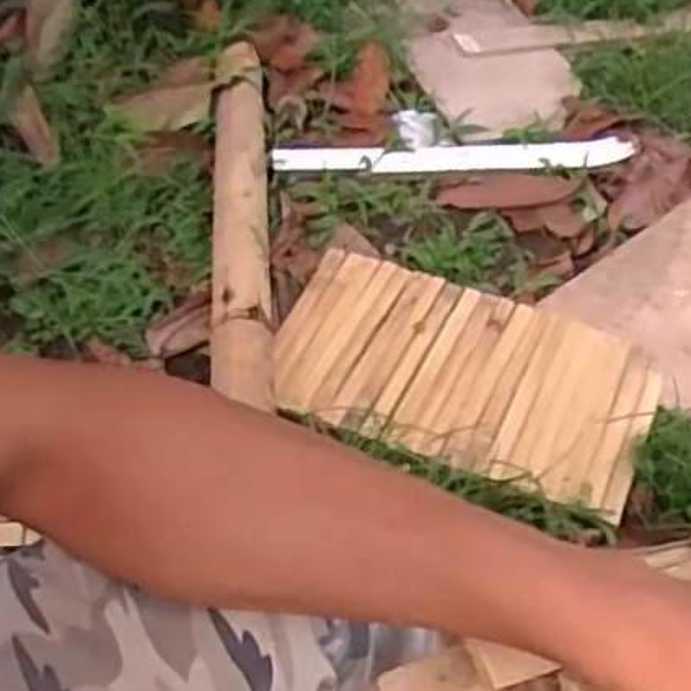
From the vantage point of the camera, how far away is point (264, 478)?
0.341 metres

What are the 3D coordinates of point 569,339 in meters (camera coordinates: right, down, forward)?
(0.282, -0.007, 1.192)

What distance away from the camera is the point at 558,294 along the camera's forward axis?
1.309 meters

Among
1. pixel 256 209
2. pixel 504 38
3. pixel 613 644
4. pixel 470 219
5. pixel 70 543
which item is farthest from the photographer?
pixel 504 38

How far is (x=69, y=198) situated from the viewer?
1.319m

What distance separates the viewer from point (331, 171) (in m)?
1.419

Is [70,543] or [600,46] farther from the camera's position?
[600,46]

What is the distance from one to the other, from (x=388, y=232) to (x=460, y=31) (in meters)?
0.556

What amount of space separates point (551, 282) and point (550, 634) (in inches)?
41.06

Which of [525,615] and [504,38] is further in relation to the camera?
[504,38]

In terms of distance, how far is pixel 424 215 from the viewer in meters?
1.381

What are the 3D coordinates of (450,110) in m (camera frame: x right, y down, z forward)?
(0.174, -0.388, 1.586)

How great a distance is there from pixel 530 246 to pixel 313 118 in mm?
406

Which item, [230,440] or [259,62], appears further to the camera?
[259,62]

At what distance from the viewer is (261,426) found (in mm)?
364

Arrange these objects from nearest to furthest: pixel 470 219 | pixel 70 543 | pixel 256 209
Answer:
1. pixel 70 543
2. pixel 256 209
3. pixel 470 219

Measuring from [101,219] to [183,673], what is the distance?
3.269 feet

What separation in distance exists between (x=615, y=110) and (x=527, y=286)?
407 millimetres

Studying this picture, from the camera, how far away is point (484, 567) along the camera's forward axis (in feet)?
1.077

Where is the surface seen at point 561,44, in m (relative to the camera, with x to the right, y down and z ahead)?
(0.395, -0.547, 1.751)

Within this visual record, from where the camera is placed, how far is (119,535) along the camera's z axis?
351 mm

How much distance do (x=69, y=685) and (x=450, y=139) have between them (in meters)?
1.263

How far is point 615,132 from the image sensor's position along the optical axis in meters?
1.517
